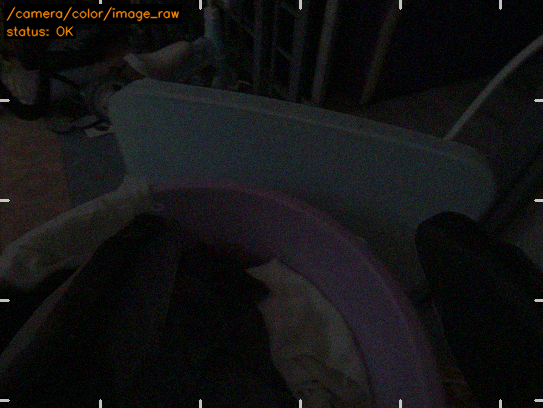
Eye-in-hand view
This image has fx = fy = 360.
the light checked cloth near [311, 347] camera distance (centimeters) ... 31.2
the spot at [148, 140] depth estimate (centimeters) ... 38.0
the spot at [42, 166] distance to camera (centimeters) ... 112.9
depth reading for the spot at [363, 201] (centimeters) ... 35.1
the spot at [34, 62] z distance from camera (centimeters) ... 121.4
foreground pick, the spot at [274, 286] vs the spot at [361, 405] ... spot at [361, 405]
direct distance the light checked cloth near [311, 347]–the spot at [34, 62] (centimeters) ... 136.7
